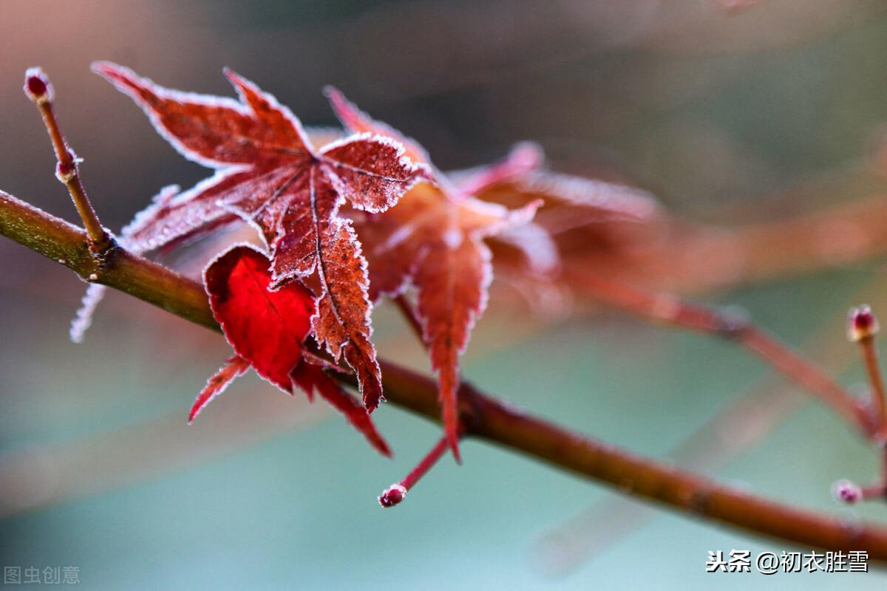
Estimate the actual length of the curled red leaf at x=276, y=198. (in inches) 1.8 in
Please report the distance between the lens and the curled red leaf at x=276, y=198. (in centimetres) 12.9 cm
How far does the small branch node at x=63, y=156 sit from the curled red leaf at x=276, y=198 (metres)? 0.024 m
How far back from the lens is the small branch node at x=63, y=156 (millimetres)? 116 mm
